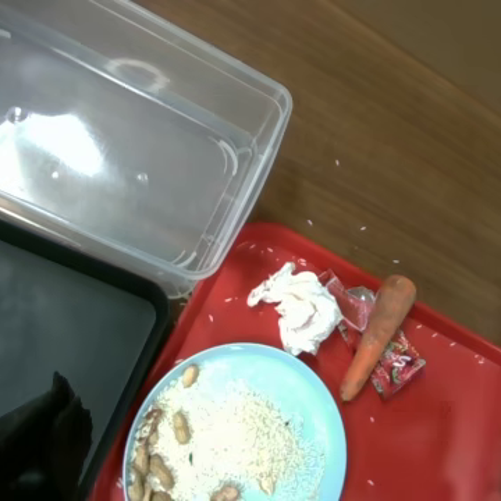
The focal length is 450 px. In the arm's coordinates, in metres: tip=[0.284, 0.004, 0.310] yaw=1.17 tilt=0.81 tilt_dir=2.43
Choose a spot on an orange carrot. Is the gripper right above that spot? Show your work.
Orange carrot: pixel (394, 299)
Spot straight below the gripper: (186, 396)
Gap right in the image ≈ 0.181 m
Gap up in the image ≈ 0.090 m
Image right, in the arm's axes = (cos(yaw), sin(yaw)) = (cos(1.17), sin(1.17)) = (0.390, 0.921)
Image up, in the arm's axes = (-sin(yaw), cos(yaw)) = (-0.921, 0.390)
Move = gap right * image right + gap up * image up = 0.181 * (0.390, 0.921) + 0.090 * (-0.921, 0.390) = (-0.012, 0.202) m
Goal = tip + move = (0.284, 0.004) + (-0.012, 0.202) = (0.272, 0.206) m
Distance to move = sqrt((-0.012)^2 + 0.202^2) = 0.202 m
Lined up (within 0.02 m)? 0.202 >= 0.02, so no
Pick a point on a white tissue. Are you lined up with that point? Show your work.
White tissue: pixel (308, 308)
Spot straight below the gripper: (186, 396)
Gap right in the image ≈ 0.099 m
Gap up in the image ≈ 0.078 m
Image right, in the arm's axes = (cos(yaw), sin(yaw)) = (cos(1.17), sin(1.17)) = (0.390, 0.921)
Image up, in the arm's axes = (-sin(yaw), cos(yaw)) = (-0.921, 0.390)
Move = gap right * image right + gap up * image up = 0.099 * (0.390, 0.921) + 0.078 * (-0.921, 0.390) = (-0.033, 0.122) m
Goal = tip + move = (0.284, 0.004) + (-0.033, 0.122) = (0.251, 0.126) m
Distance to move = sqrt((-0.033)^2 + 0.122^2) = 0.126 m
Lined up (within 0.02 m)? 0.126 >= 0.02, so no
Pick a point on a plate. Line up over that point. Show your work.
Plate: pixel (277, 376)
Spot straight below the gripper: (186, 396)
Gap right in the image ≈ 0.078 m
Gap up in the image ≈ 0.018 m
Image right, in the arm's axes = (cos(yaw), sin(yaw)) = (cos(1.17), sin(1.17)) = (0.390, 0.921)
Image up, in the arm's axes = (-sin(yaw), cos(yaw)) = (-0.921, 0.390)
Move = gap right * image right + gap up * image up = 0.078 * (0.390, 0.921) + 0.018 * (-0.921, 0.390) = (0.014, 0.079) m
Goal = tip + move = (0.284, 0.004) + (0.014, 0.079) = (0.298, 0.083) m
Distance to move = sqrt(0.014^2 + 0.079^2) = 0.080 m
Lined up to begin with (within 0.02 m)? 0.080 >= 0.02, so no
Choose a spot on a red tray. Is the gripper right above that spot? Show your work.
Red tray: pixel (429, 437)
Spot straight below the gripper: (186, 396)
Gap right in the image ≈ 0.238 m
Gap up in the image ≈ -0.037 m
Image right, in the arm's axes = (cos(yaw), sin(yaw)) = (cos(1.17), sin(1.17)) = (0.390, 0.921)
Image up, in the arm's axes = (-sin(yaw), cos(yaw)) = (-0.921, 0.390)
Move = gap right * image right + gap up * image up = 0.238 * (0.390, 0.921) + (-0.037) * (-0.921, 0.390) = (0.127, 0.205) m
Goal = tip + move = (0.284, 0.004) + (0.127, 0.205) = (0.411, 0.209) m
Distance to move = sqrt(0.127^2 + 0.205^2) = 0.241 m
Lined up (within 0.02 m)? 0.241 >= 0.02, so no
